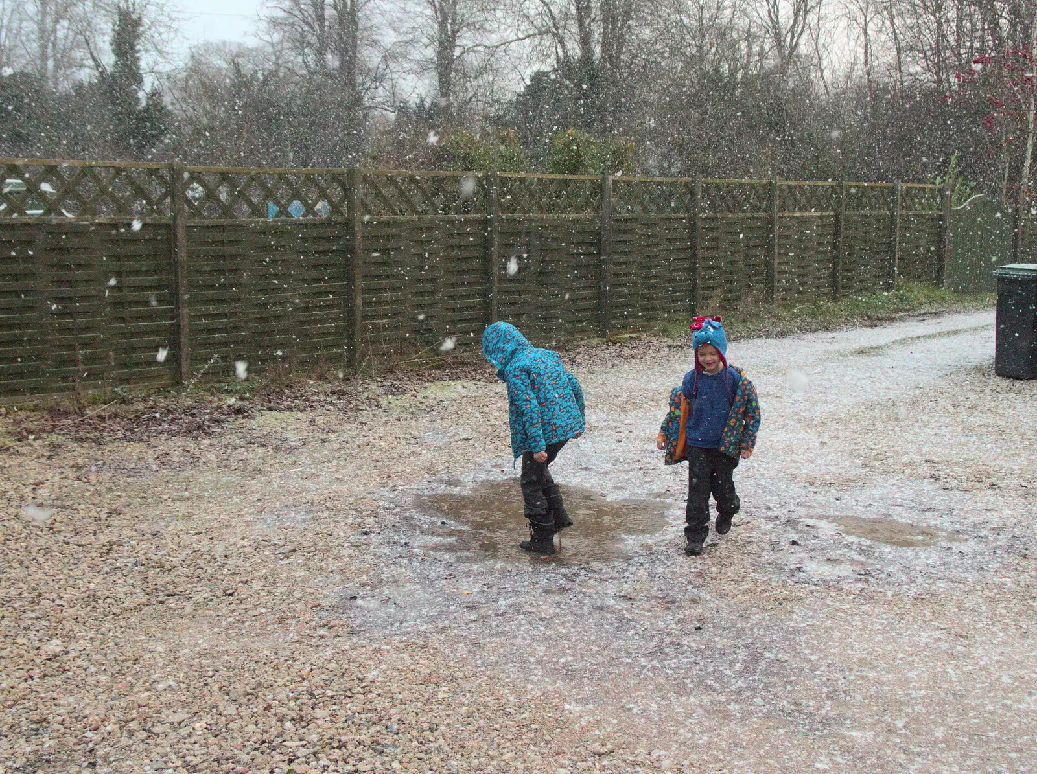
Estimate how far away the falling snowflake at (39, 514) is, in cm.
607.0
